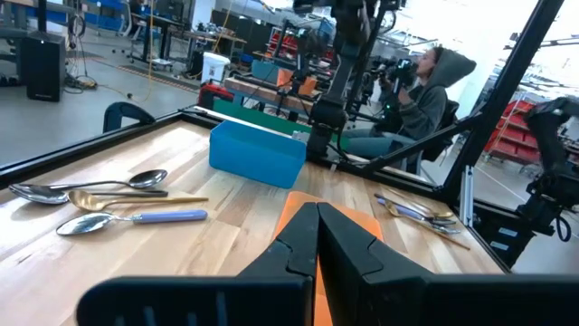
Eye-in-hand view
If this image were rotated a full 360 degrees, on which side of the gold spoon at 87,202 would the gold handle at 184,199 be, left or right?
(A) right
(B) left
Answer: A
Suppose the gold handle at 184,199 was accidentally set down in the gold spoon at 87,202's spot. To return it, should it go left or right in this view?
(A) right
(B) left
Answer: A
